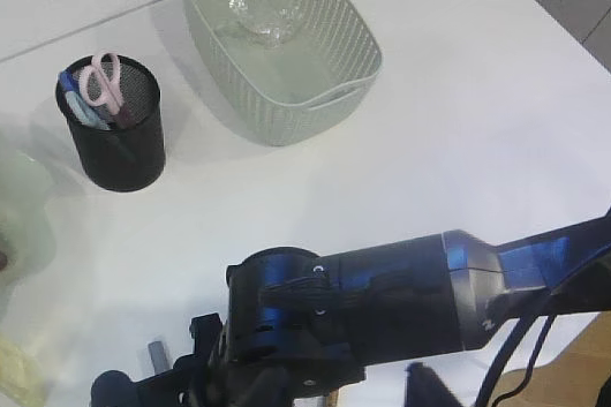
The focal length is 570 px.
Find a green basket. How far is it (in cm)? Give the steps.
Location: (283, 59)
Opposite edges: (209, 73), (377, 73)
Span in pixels = 377 − 209 = 168 px
Physical span ≈ 18.6 cm
Distance = focal length × physical span / span in pixels = 570 × 18.6 / 168 = 63.1 cm
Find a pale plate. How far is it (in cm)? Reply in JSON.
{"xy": [10, 208], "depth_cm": 53.1}
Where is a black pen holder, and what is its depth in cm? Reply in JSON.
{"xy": [112, 132], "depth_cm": 47.7}
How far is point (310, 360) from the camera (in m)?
0.29
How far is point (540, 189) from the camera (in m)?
0.69
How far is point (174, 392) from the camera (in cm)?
36.2
